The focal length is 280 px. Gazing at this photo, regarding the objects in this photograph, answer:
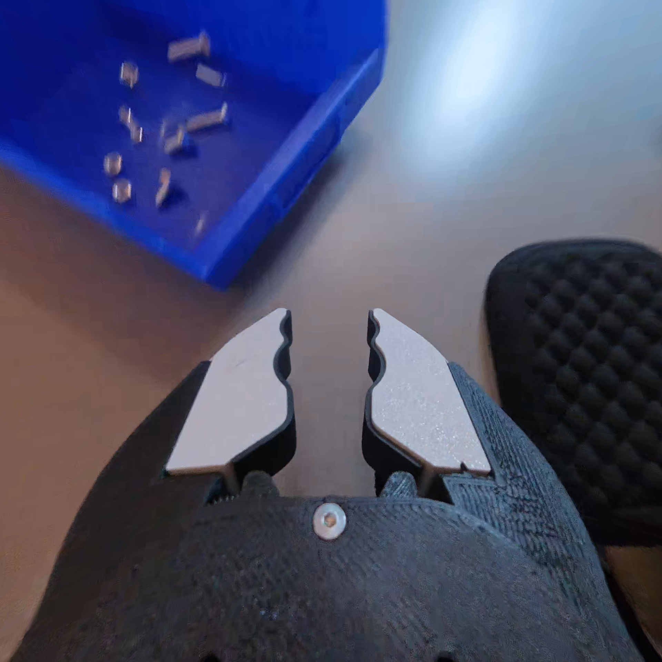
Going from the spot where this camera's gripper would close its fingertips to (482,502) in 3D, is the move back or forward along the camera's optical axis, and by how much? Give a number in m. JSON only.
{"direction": "back", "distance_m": 0.088}

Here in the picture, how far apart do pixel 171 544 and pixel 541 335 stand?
201 millimetres

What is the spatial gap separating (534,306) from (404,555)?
180 millimetres

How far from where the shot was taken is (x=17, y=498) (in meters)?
0.169

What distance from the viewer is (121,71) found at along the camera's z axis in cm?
23.6

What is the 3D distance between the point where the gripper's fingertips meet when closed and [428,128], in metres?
0.200

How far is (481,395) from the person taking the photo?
0.267ft

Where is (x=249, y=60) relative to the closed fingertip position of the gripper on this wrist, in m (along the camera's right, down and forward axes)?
(-0.071, -0.226, 0.097)

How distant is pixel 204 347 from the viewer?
19.0cm

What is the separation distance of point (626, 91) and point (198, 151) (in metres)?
0.364

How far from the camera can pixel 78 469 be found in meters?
0.172

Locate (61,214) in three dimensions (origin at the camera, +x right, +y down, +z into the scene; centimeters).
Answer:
(-20.9, -9.0, 21.6)

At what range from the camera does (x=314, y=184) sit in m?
0.220

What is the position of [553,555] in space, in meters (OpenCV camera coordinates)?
(0.039, 0.040, 0.049)

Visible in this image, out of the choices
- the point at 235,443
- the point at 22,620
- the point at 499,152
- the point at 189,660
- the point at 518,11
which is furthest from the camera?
the point at 518,11

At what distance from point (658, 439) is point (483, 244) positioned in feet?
0.497

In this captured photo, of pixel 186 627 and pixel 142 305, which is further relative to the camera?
pixel 142 305

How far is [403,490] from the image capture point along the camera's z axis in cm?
5.8

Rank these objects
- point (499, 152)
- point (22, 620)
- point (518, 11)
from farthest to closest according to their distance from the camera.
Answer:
point (518, 11) → point (499, 152) → point (22, 620)

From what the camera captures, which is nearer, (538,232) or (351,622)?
(351,622)

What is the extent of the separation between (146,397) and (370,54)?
270mm

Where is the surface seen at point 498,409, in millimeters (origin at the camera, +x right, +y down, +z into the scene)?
(46, 22, 77)

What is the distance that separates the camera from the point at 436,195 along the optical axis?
21.7 centimetres

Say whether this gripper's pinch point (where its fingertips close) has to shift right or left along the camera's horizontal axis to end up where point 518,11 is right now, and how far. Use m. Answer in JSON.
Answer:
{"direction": "right", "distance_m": 0.176}

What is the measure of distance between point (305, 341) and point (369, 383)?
5.2 centimetres

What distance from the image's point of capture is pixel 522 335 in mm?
170
